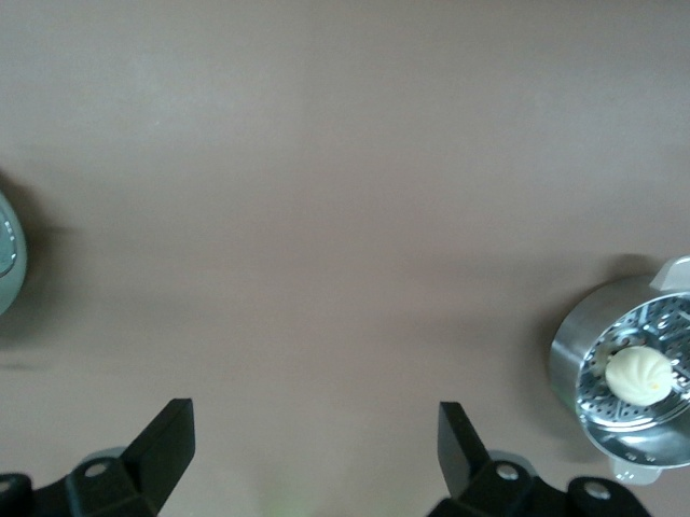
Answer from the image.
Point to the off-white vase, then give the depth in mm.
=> not in this picture
Quick one: depth of pixel 202,382 (mm)?
=> 593mm
What's the range from the camera to pixel 368,441 (mm)?
=> 610mm
